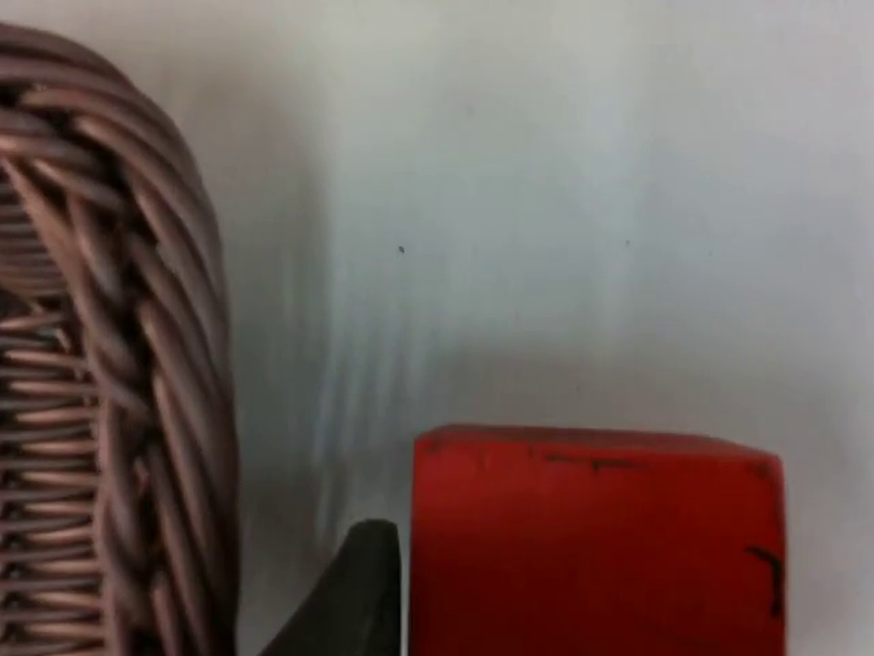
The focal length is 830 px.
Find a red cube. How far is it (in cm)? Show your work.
Position in the image: (581, 543)
Opposite edges: (411, 541), (784, 541)
Size in pixels = 784 - 411 = 373 px
Actual size ~ 4.5 cm
Depth = focal length * actual size / size in pixels = 830 * 4.5 / 373 = 10.0 cm
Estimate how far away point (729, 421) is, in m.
0.145
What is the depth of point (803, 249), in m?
0.145
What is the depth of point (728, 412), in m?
0.145
